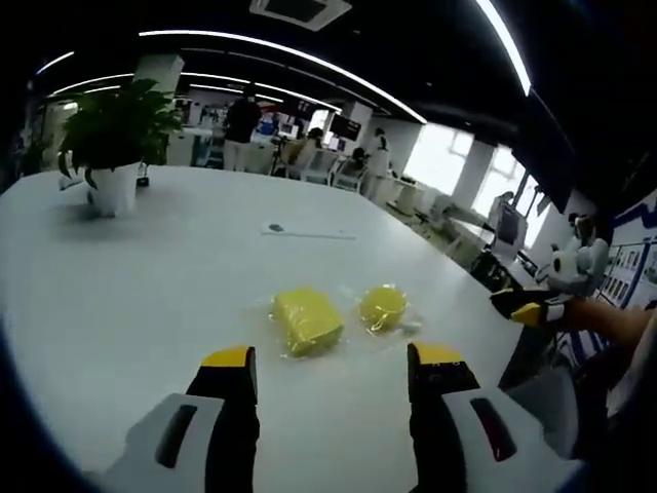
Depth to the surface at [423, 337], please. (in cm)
Close to 36.7 cm.

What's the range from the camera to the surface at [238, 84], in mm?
It's 4385 mm away.

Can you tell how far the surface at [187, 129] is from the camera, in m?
Its depth is about 2.213 m.

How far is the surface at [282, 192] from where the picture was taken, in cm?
Its depth is about 86.7 cm.

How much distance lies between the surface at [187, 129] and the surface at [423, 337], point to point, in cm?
Roughly 341.1 cm in a straight line.

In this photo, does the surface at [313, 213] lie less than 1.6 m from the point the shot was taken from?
Yep.

